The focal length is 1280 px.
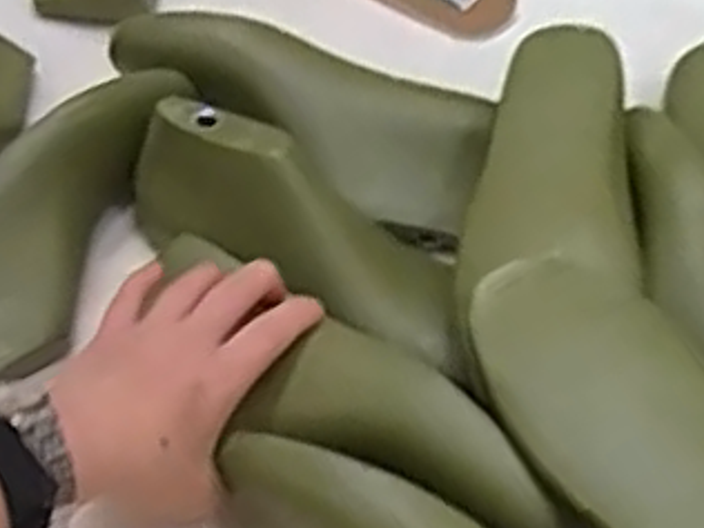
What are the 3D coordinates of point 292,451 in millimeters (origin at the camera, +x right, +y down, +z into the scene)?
(-26, 79, 542)

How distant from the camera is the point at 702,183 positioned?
2.205 feet

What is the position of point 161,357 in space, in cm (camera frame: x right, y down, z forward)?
(-8.3, 4.0, 54.8)

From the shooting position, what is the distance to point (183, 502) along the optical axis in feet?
1.778

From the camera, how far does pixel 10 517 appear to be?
0.437 meters

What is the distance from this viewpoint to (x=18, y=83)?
0.787 m

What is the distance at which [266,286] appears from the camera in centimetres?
58.9

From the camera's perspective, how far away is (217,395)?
54.7cm

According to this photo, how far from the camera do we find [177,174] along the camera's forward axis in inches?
26.72

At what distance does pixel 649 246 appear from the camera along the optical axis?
63.3 cm

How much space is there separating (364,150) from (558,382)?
0.216 meters

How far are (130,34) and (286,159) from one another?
0.518ft

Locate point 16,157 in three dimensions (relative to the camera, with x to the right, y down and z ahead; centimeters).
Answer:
(-17.5, -5.6, 65.4)

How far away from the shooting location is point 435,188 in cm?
72.1
